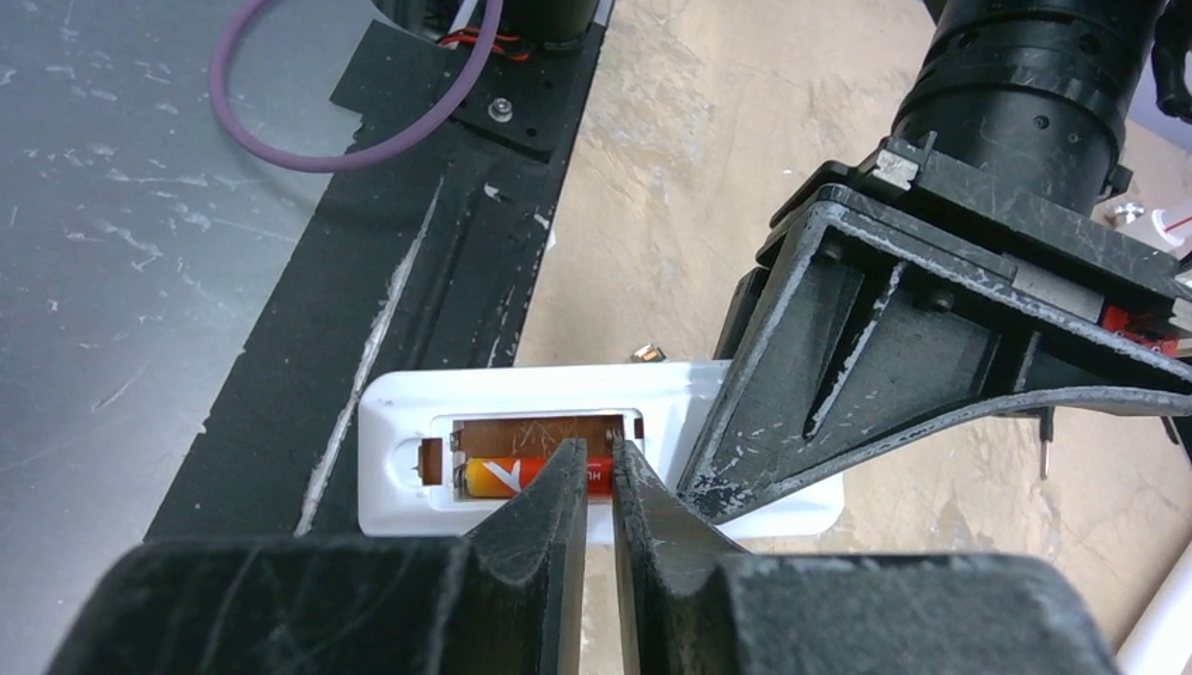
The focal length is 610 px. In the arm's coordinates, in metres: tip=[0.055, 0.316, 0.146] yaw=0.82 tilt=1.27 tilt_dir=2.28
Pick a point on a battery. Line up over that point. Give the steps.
Battery: pixel (489, 478)
Spot straight below the gripper: (500, 529)
Gap right in the image: about -0.022 m
Gap up in the image: about -0.003 m
Image right, in the arm's axes = (cos(yaw), sin(yaw)) = (cos(0.82), sin(0.82)) = (0.682, 0.731)
Image up, in the arm's axes = (-sin(yaw), cos(yaw)) = (-0.731, 0.682)
Move = gap right * image right + gap up * image up = -0.022 * (0.682, 0.731) + (-0.003) * (-0.731, 0.682) = (-0.013, -0.018) m
Target = tip + move = (0.055, 0.316) + (-0.013, -0.018) = (0.042, 0.298) m
Length of the move = sqrt((-0.013)^2 + (-0.018)^2) = 0.022 m
Lined up before moving (within 0.02 m)? 0.022 >= 0.02, so no
